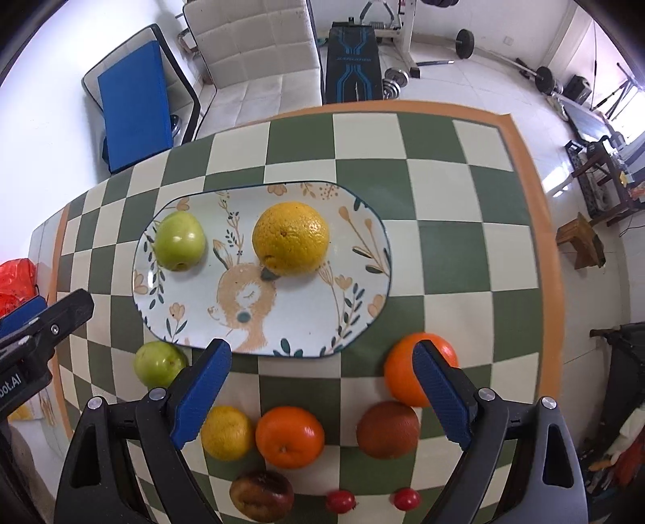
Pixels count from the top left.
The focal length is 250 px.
Would it be wrong to call the floral plate at [306, 323] the smaller one compared with the green apple? Answer in JSON.
=> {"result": "yes"}
Is a leftward move in the image the correct choice for getting from the large yellow orange at [290, 239] to the green apple? Answer in JSON.
=> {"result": "yes"}
With the floral plate at [306, 323] in the right hand and the large yellow orange at [290, 239] in the left, each pinched across its width, which hand has the larger gap between its fingers, left arm or right arm? Answer in JSON.
=> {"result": "right arm"}
If the image were mirrored left to right before planning, on which side, right or left, would the green apple appear? Answer in JSON.
=> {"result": "right"}
